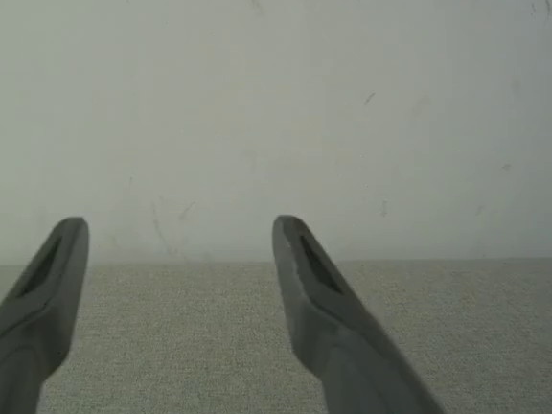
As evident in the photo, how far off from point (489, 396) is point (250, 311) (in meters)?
0.151

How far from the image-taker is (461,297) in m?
0.347

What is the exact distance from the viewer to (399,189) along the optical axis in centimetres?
56.6

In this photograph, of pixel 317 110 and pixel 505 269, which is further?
pixel 317 110

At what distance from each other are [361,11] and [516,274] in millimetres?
266

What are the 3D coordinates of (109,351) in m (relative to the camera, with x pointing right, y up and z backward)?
(-0.114, -0.100, -0.321)

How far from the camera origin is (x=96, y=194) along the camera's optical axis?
1.739ft

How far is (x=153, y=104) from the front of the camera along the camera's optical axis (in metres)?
0.482

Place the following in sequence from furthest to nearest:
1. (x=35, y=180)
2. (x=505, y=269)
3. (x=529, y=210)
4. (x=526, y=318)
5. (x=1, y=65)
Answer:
1. (x=529, y=210)
2. (x=35, y=180)
3. (x=1, y=65)
4. (x=505, y=269)
5. (x=526, y=318)

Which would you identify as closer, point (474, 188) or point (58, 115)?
point (58, 115)

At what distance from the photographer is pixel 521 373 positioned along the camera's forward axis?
0.940 ft

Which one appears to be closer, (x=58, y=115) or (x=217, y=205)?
(x=58, y=115)

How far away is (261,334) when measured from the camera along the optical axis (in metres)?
0.325

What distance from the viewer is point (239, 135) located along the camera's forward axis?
1.679 ft

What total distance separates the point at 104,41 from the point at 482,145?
1.373 feet

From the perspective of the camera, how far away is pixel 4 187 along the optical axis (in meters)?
0.512

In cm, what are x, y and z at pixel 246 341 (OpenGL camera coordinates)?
(-2.0, -8.9, -32.1)

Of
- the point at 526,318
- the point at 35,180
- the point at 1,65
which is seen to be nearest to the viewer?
the point at 526,318

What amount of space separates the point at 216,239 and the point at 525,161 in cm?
35.9

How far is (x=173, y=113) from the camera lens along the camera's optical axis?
490mm

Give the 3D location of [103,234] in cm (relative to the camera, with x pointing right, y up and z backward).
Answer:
(-21.1, -3.5, -55.9)

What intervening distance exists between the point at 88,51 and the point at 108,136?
0.096 metres

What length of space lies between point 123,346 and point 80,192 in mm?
263
